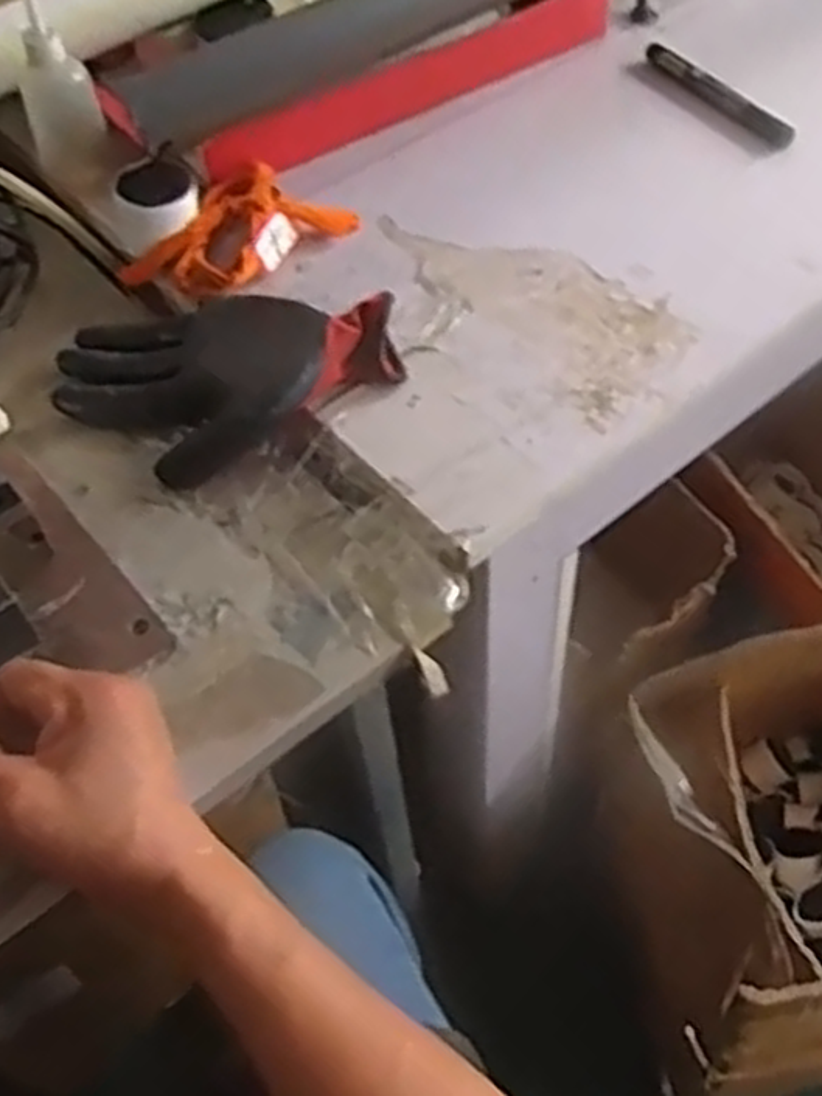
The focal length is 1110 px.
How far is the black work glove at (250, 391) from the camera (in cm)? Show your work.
Opposite edges: (56, 409), (389, 337)
Real size ~ 19.8 cm
Apparent size = sqrt((389 - 56)**2 + (409 - 337)**2) = 341 px
Distance = focal length * real size / apparent size = 1110 * 19.8 / 341 = 64.5 cm
